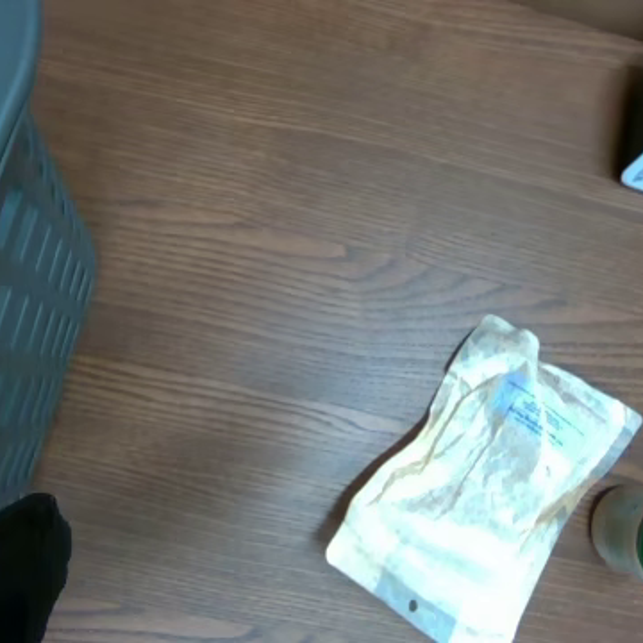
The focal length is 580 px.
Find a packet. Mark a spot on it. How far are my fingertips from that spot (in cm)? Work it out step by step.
Where the fingertips would meet: at (344, 528), depth ≈ 9.5 cm
Packet: at (461, 509), depth ≈ 41.4 cm
Ahead = object depth - fingertip depth = 41.4 - 9.5 = 31.9 cm
Right of the fingertips ≈ 8.0 cm
Down from the fingertips ≈ 9.9 cm
Straight-line distance = √(ahead² + right² + down²) = √(31.9² + 8.0² + 9.9²) = 34.3 cm
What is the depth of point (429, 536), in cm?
40.9
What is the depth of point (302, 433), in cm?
43.1
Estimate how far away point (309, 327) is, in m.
0.44
